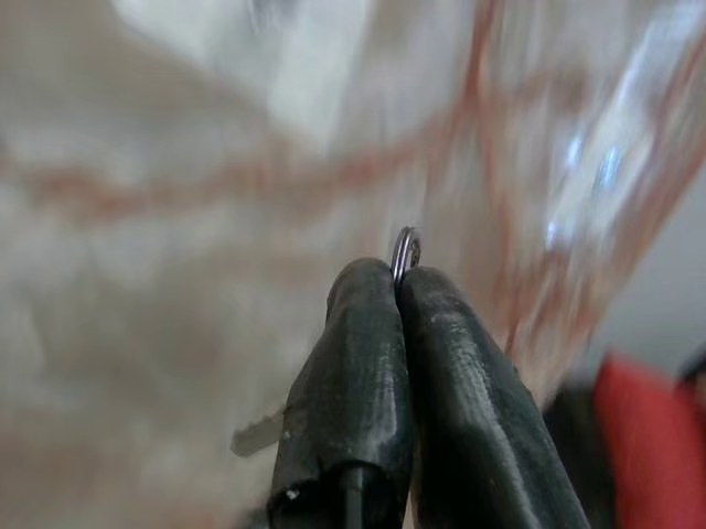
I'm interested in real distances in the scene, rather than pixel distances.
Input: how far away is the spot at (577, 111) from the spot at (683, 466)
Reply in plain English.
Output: The direct distance between the spot at (683, 466) and the spot at (577, 111) works out to 0.822 metres.
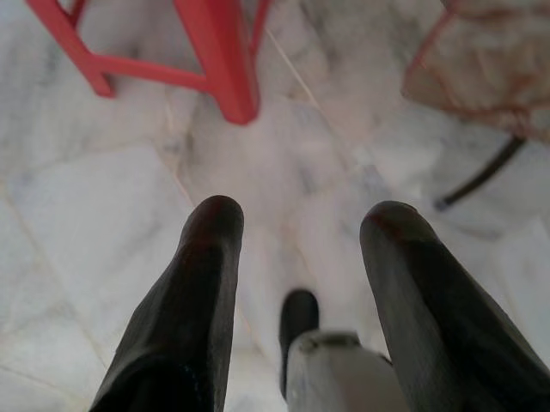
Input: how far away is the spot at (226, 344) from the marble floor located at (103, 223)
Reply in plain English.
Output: The direct distance between the marble floor located at (103, 223) and the spot at (226, 344) works out to 0.676 metres.
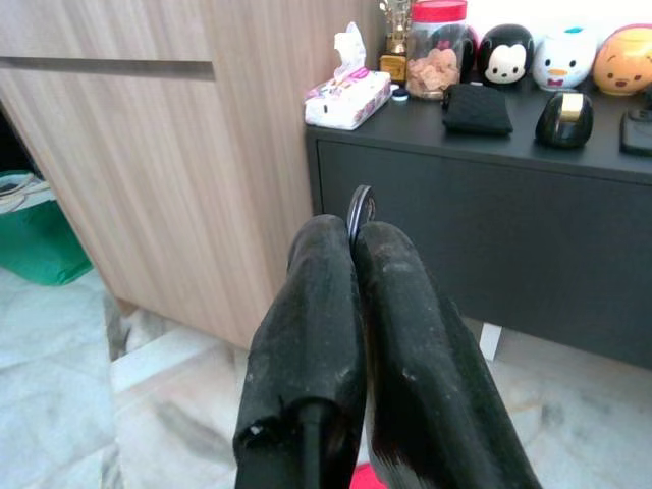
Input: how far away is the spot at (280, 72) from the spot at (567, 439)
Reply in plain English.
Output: The direct distance between the spot at (567, 439) and the spot at (280, 72) works out to 0.884 metres.
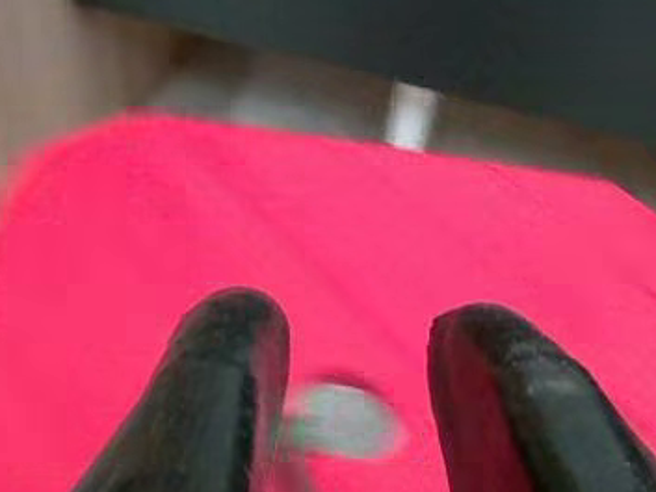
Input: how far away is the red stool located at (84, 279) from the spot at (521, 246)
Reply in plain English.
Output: The direct distance between the spot at (521, 246) and the red stool located at (84, 279) works out to 0.151 metres.
